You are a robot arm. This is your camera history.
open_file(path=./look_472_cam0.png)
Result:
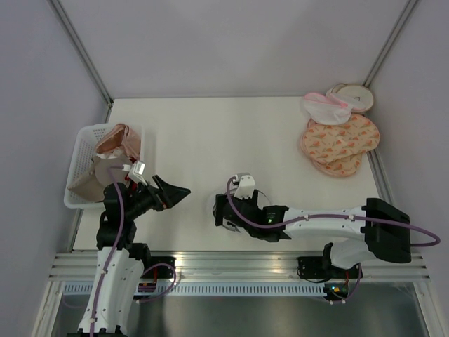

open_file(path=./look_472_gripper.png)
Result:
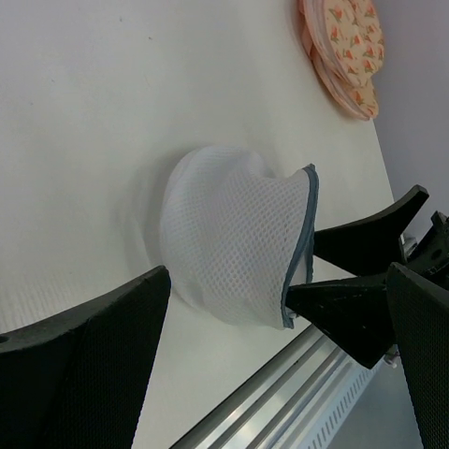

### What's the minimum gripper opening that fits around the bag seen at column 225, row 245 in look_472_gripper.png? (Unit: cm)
11.8 centimetres.

